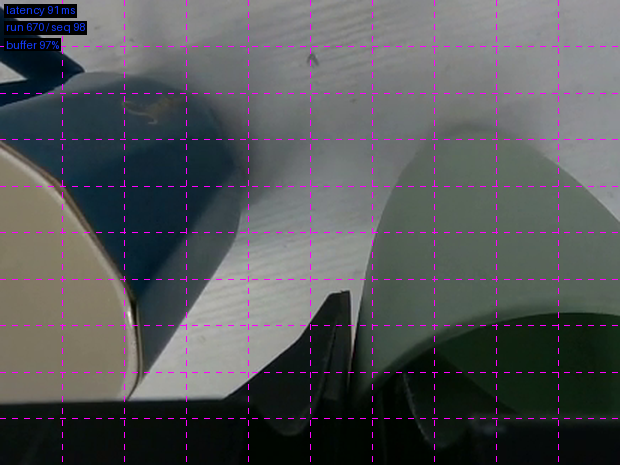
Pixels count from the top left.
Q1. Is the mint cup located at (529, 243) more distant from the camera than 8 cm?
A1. yes

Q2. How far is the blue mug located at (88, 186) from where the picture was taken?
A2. 11.2 cm

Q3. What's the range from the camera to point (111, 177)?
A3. 12.1 cm

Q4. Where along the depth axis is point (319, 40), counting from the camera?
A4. 19.1 cm

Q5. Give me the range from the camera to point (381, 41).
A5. 18.8 cm

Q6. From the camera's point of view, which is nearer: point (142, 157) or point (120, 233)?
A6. point (120, 233)

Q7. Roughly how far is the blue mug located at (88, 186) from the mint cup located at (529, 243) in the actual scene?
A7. 8.4 cm

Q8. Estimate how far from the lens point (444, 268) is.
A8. 9.9 cm

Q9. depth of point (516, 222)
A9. 10.5 cm

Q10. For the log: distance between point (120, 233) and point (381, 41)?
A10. 11.6 cm

